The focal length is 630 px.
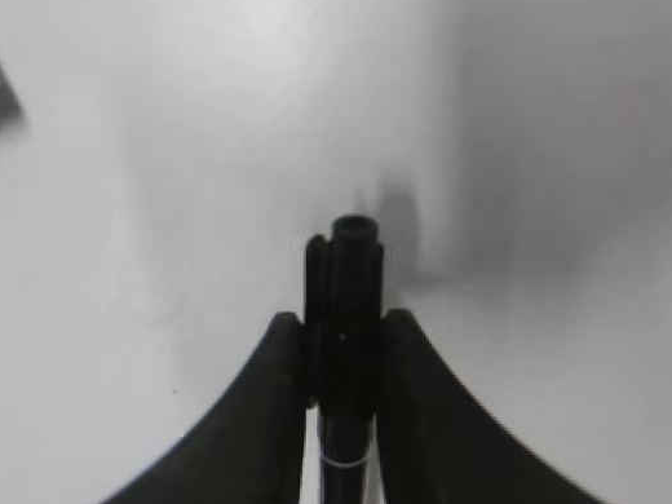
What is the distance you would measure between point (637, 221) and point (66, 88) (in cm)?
11.1

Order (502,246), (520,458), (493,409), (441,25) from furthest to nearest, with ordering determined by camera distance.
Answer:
(493,409)
(502,246)
(441,25)
(520,458)

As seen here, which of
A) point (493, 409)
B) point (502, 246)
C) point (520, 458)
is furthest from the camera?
point (493, 409)

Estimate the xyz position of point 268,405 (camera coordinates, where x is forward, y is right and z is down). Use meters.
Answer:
(0.086, -0.009, 0.021)

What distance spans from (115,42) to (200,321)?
0.209 feet

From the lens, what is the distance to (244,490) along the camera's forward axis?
0.222 ft

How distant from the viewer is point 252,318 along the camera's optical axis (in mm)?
146

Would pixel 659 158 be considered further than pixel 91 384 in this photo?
No

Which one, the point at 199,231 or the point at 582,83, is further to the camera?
the point at 199,231

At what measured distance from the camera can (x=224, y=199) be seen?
0.427 ft

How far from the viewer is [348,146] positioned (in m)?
0.121

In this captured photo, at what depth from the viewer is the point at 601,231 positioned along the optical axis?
124mm

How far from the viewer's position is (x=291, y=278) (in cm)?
13.9

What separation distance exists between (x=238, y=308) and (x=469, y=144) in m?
0.064

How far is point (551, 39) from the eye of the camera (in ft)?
0.346

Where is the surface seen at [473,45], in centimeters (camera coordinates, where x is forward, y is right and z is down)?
(10.8, 2.4, -3.5)

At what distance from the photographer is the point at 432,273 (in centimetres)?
13.4

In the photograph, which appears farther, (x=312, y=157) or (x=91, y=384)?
(x=91, y=384)

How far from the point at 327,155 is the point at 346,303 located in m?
0.031

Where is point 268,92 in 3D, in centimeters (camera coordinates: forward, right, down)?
(11.7, -1.3, -3.0)

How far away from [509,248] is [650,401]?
2.03 inches

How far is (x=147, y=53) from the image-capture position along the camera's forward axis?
114 mm

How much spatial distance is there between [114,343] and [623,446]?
123 mm
